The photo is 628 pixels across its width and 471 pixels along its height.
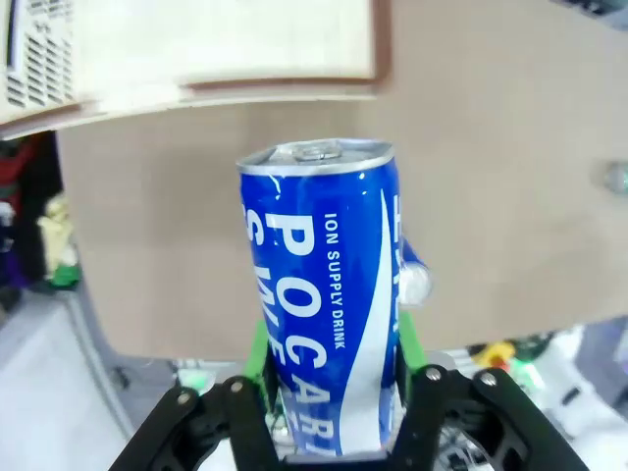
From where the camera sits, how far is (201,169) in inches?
17.63

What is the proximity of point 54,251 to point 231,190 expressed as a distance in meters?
1.199

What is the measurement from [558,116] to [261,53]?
0.448m

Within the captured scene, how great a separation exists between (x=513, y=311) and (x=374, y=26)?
54.9cm

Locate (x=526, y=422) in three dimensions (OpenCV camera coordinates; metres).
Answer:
(0.058, 0.050, 0.076)

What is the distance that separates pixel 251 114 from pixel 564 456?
1.465 ft

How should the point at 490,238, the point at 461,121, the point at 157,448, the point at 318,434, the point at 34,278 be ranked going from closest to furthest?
the point at 157,448 < the point at 318,434 < the point at 461,121 < the point at 490,238 < the point at 34,278

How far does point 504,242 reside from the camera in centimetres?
51.4

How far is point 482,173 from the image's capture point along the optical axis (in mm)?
469

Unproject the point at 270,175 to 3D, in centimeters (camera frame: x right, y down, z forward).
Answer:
(-1.2, -1.7, 9.1)

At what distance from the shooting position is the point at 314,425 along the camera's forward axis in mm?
123

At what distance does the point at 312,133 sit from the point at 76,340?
1823mm

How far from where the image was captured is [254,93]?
0.799ft

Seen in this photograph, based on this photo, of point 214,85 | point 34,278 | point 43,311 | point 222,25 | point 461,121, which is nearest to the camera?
point 214,85

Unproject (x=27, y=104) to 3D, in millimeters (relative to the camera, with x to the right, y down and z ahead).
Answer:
(-323, -154, 282)

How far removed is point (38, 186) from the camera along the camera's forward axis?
108.0cm

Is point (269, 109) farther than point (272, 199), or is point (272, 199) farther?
point (269, 109)

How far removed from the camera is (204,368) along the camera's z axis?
75.0 cm

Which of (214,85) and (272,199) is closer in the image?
(272,199)

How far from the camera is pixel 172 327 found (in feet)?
1.773

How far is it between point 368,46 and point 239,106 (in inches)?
9.36

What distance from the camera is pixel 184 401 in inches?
3.91

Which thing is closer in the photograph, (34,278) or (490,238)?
(490,238)
